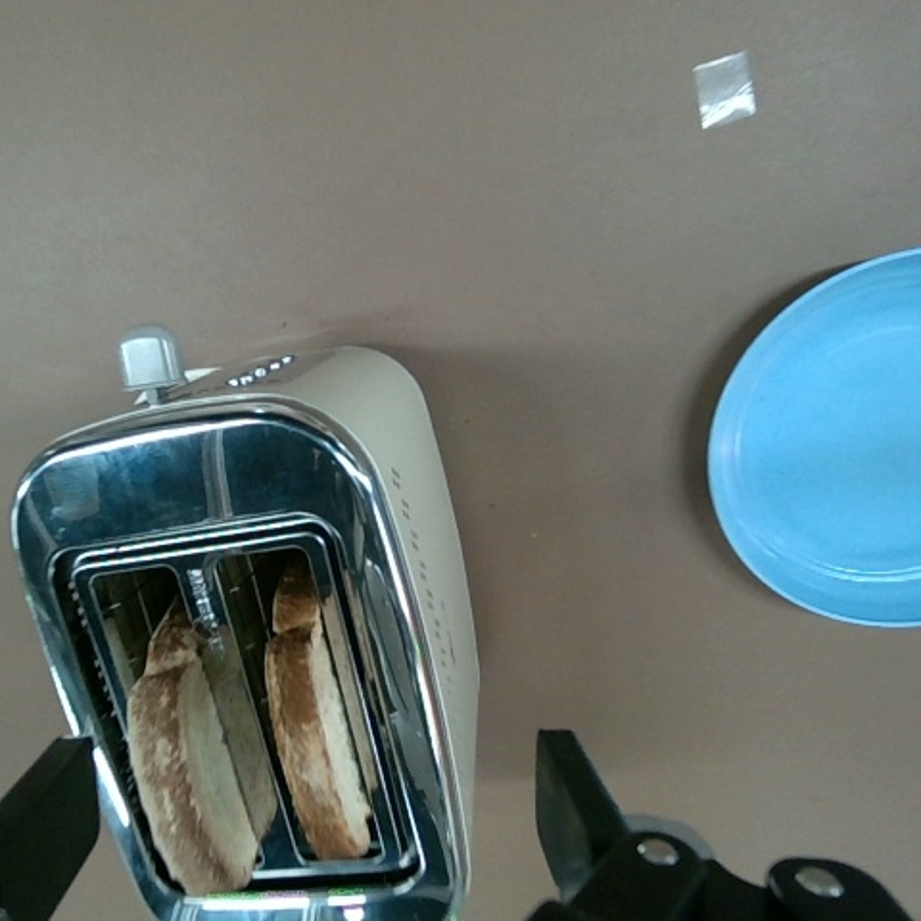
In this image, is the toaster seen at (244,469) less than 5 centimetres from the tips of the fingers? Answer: No.
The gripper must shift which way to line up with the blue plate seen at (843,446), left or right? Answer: right
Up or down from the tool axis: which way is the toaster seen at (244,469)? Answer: up
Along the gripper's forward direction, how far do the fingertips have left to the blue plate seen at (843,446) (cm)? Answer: 23.4
